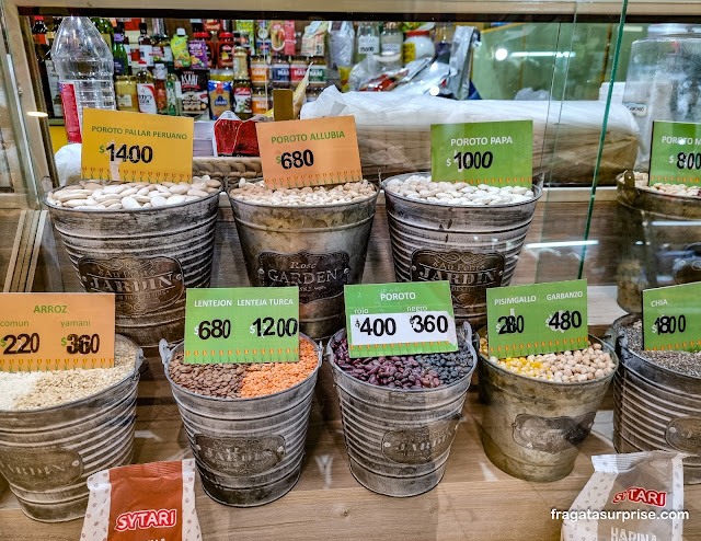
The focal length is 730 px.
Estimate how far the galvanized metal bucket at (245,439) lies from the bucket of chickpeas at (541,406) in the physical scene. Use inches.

15.2

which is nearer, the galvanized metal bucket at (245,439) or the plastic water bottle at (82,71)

galvanized metal bucket

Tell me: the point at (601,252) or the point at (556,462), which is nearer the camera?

point at (556,462)

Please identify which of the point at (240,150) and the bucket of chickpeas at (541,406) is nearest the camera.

bucket of chickpeas at (541,406)

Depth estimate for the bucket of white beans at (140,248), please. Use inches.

38.9

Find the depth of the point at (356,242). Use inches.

41.6

